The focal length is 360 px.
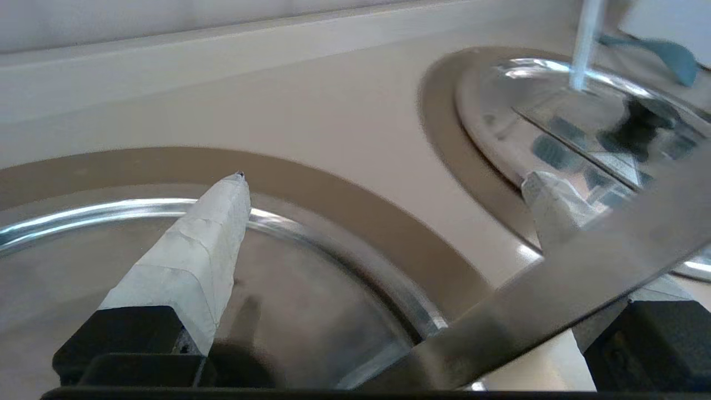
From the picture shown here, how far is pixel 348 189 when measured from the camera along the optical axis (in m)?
0.195

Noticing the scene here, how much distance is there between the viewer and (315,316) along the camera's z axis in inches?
5.73

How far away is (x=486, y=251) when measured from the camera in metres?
0.183

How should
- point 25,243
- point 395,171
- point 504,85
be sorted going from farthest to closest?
point 504,85 > point 395,171 > point 25,243

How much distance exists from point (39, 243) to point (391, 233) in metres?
0.150

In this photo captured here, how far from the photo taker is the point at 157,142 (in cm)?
19.6

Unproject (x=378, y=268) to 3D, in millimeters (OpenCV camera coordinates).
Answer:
(10, 28, 159)

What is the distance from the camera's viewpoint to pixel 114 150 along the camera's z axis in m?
0.186

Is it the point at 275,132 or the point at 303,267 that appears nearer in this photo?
the point at 303,267

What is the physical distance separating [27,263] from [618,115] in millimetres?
388

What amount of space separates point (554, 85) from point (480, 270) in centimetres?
23.1

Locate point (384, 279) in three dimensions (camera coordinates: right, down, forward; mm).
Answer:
(12, 32, 156)

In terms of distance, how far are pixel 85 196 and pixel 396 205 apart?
0.478 feet

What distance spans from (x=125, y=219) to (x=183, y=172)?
0.119 feet

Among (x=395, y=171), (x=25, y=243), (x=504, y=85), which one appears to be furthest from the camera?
(x=504, y=85)

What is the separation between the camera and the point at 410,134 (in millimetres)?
243

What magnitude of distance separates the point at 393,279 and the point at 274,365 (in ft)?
0.192

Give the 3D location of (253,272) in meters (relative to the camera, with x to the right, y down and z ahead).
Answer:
(-0.044, 0.029, 0.155)

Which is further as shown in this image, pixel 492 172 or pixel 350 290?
pixel 492 172

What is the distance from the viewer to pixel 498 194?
0.214 metres

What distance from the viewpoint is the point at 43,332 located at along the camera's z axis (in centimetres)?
12.5

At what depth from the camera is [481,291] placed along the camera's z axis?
166mm
